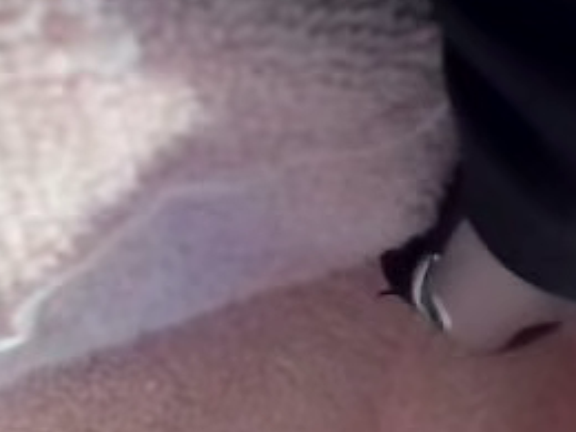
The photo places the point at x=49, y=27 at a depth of 87 millimeters.
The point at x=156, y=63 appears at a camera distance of 94 millimeters.
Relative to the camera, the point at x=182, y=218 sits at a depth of 96 millimeters.
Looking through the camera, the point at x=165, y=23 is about 92 millimeters away.
